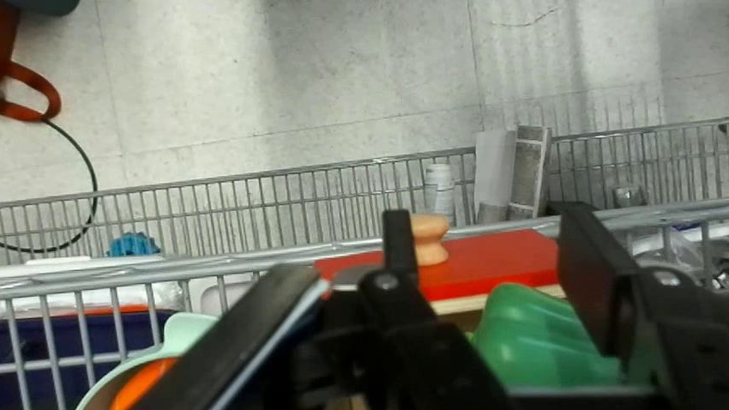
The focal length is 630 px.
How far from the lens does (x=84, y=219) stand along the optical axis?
105.0cm

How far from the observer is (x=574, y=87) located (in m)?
0.997

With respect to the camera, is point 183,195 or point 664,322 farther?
point 183,195

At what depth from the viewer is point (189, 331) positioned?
29.1cm

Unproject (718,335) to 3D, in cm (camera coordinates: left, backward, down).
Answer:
(-5.6, -9.9, 2.1)

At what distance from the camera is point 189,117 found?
1035 mm

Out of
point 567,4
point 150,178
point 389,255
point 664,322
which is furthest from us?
point 150,178

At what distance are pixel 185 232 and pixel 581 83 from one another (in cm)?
67.9

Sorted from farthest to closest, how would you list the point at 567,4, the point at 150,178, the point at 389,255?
the point at 150,178, the point at 567,4, the point at 389,255

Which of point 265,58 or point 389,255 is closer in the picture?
point 389,255

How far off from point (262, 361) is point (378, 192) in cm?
85.8

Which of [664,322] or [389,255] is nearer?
[664,322]

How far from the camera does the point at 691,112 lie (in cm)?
99.0

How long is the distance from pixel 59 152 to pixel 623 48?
0.934 meters

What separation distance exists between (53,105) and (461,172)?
67.2cm

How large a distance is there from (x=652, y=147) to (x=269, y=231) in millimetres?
598

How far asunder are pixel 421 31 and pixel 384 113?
5.67 inches

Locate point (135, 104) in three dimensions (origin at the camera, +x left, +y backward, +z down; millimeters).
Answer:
(374, -1037, -166)

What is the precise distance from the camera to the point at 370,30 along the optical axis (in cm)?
100.2

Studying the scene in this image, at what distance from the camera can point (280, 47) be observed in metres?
1.012

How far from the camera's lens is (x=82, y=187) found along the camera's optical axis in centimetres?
106.0

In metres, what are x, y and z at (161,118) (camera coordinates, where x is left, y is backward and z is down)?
(0.333, -1.038, -0.142)

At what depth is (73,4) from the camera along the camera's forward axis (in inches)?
39.79
